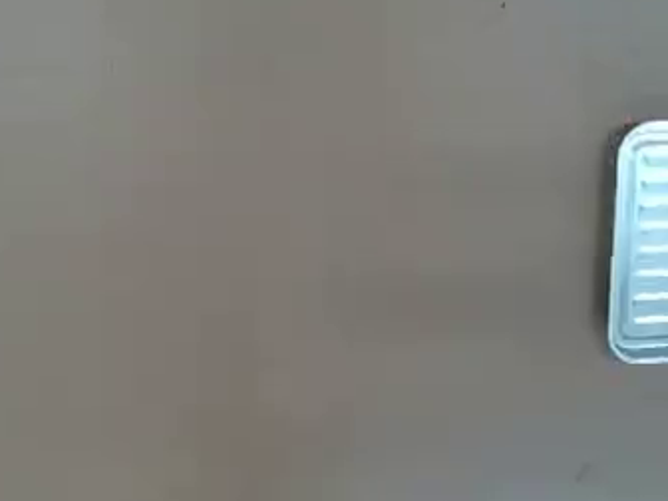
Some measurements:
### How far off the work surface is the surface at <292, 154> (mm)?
0

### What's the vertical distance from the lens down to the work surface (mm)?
606

